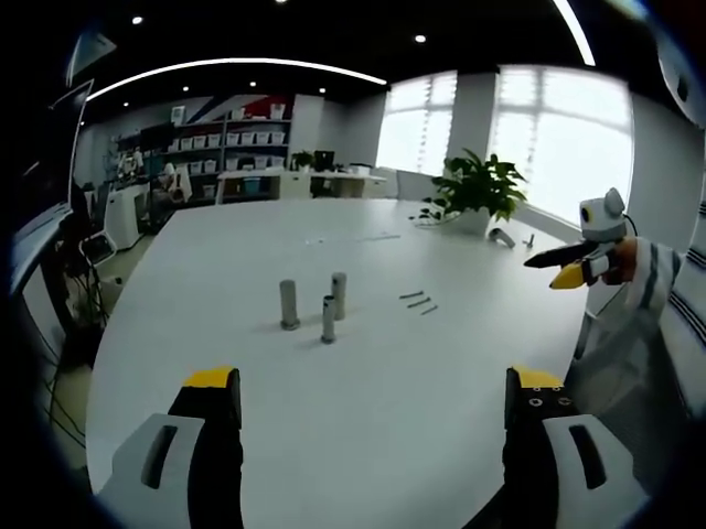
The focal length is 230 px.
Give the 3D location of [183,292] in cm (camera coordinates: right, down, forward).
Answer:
(-31.3, 3.9, 30.3)

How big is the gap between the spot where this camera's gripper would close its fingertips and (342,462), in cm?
10.9

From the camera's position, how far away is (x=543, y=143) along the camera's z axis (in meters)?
1.69

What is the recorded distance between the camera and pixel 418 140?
3280mm

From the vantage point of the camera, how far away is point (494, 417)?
0.19 m

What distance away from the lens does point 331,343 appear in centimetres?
27.7

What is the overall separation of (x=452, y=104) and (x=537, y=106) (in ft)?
4.24

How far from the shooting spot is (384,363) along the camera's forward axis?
25.9 cm

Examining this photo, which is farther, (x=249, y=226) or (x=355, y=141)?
(x=355, y=141)

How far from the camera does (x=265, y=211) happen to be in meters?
0.82

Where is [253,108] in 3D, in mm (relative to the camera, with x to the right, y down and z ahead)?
(-2621, -3663, 3882)

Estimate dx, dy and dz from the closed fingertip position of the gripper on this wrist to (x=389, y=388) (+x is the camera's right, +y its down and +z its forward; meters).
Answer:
(0.019, 0.068, 0.111)

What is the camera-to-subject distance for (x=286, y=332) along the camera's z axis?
280 millimetres

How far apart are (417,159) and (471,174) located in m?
2.88

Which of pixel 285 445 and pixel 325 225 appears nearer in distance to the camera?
pixel 285 445

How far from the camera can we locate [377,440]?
169 millimetres

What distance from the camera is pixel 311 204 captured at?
991 millimetres

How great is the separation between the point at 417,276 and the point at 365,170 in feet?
12.22

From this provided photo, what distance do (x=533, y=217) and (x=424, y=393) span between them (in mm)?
2531

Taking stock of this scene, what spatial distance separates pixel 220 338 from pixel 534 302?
0.60m

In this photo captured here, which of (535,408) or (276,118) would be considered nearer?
(535,408)

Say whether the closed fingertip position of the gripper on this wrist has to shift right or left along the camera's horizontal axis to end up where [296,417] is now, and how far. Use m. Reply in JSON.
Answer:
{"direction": "left", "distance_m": 0.071}

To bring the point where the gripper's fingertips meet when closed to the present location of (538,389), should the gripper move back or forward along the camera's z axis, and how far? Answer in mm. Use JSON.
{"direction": "back", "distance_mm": 41}

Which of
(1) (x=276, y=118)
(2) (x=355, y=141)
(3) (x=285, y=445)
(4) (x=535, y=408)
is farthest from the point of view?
(2) (x=355, y=141)

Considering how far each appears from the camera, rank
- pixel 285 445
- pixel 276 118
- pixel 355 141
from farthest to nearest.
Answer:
pixel 355 141 > pixel 276 118 > pixel 285 445

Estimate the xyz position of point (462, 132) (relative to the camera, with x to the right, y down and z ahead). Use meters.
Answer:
(1.222, -1.782, 2.481)

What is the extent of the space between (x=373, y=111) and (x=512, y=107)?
10.089 ft
